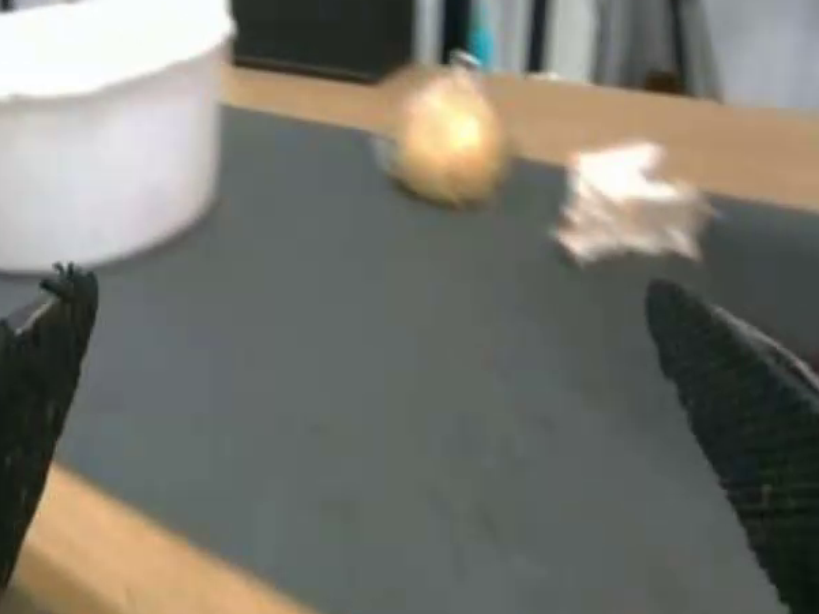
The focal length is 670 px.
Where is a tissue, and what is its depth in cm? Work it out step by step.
Position in the image: (627, 205)
Edges: (564, 202), (706, 200)
Size in the image = √((706 − 564)² + (202 − 200)²) = 142 px
Actual size ≈ 9.1 cm
Distance from the camera = focal length × actual size / size in the image = 670 × 9.1 / 142 = 42.9 cm
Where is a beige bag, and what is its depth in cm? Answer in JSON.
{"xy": [447, 142], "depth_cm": 45.7}
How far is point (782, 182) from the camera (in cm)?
50.1
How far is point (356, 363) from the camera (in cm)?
33.7
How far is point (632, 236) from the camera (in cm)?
41.6
